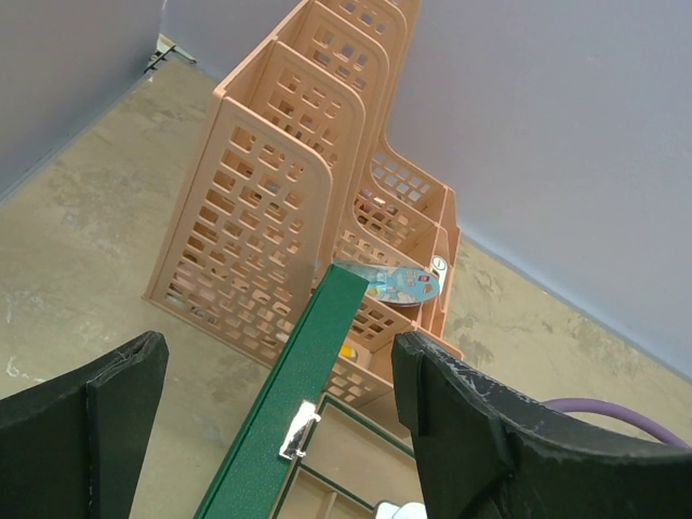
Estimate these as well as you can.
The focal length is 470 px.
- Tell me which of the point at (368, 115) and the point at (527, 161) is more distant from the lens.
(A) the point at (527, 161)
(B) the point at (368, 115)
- A
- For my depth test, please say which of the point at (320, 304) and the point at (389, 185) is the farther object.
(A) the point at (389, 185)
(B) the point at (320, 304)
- A
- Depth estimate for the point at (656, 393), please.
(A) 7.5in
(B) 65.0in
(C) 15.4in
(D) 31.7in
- D
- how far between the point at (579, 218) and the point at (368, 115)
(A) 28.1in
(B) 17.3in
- B
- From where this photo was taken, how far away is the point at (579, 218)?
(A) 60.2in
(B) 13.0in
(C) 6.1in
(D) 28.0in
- D
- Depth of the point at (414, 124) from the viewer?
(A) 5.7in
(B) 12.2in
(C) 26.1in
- C
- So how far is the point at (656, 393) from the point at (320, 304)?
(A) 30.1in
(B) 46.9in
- A
